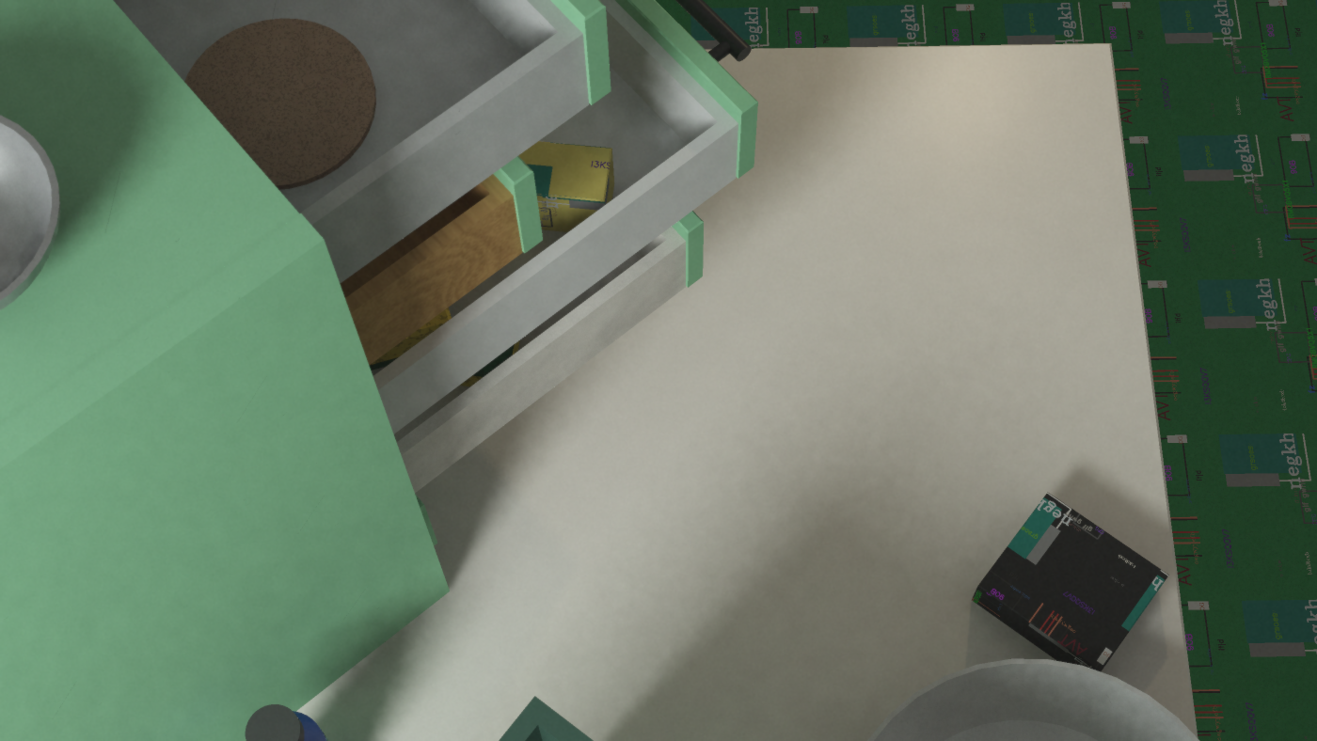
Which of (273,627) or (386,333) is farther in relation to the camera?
(273,627)

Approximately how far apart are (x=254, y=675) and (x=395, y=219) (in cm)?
34.6

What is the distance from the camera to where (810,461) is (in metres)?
1.26

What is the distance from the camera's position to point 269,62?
93.3cm

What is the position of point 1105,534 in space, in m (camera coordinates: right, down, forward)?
(0.277, 0.101, 1.206)

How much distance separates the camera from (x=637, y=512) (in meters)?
1.25

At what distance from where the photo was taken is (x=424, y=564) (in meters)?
1.16

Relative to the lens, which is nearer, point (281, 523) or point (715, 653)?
point (281, 523)

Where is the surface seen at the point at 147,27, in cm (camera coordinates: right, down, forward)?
(-24.8, -16.6, 94.7)

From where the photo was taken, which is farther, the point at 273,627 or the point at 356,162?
the point at 273,627

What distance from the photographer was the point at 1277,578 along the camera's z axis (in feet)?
6.82

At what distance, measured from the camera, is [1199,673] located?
80.26 inches

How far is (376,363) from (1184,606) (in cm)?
125.6

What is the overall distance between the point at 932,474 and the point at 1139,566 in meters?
0.14

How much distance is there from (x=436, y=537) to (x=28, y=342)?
489 millimetres

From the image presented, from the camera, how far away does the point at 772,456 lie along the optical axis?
126.2 centimetres

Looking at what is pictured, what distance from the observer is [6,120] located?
786 millimetres
